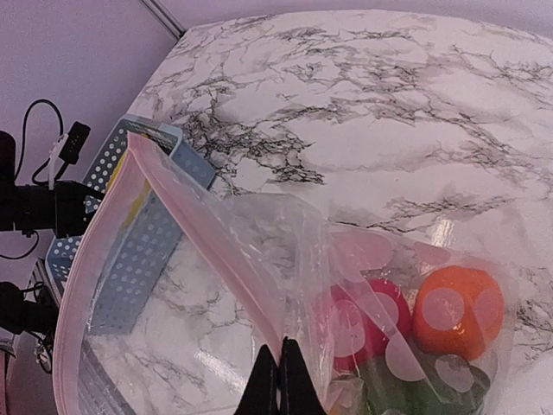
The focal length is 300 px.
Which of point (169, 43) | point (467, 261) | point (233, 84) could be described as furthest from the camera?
point (169, 43)

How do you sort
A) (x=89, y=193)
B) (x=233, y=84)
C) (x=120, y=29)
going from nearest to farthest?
(x=89, y=193), (x=233, y=84), (x=120, y=29)

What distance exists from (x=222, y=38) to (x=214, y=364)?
595mm

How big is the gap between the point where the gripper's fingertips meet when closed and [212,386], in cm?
24.7

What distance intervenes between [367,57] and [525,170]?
0.252 metres

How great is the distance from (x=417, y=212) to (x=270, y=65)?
329mm

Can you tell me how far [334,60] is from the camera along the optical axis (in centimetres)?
38.7

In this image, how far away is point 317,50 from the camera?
410mm

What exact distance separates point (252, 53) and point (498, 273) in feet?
1.612

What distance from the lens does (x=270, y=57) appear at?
1.487 feet

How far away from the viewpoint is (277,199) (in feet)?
1.093

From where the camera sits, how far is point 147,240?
33.4 cm

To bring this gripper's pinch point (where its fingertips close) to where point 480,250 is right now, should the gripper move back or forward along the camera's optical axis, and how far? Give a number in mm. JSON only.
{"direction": "forward", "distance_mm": 124}

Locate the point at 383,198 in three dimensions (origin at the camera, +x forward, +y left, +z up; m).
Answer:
(0.281, -0.113, 0.007)

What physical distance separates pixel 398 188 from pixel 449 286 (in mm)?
132

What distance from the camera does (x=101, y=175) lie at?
450mm

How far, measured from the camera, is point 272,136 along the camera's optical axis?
0.381 metres

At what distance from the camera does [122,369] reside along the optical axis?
34.6 cm

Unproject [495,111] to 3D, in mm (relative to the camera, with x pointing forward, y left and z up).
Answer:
(251, -249, 103)

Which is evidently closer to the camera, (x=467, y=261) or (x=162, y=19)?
(x=467, y=261)

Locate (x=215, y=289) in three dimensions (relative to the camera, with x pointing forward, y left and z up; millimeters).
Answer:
(330, 62, -96)

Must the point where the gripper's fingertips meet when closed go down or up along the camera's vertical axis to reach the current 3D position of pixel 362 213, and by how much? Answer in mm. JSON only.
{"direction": "up", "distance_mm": 44}

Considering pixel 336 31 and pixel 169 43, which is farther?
pixel 169 43

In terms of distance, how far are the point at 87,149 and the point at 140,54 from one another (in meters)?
0.291

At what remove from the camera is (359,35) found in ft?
1.263

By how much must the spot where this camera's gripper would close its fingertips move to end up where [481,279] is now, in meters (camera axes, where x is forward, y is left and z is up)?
(0.068, -0.142, 0.002)

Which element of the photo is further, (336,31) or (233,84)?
(233,84)
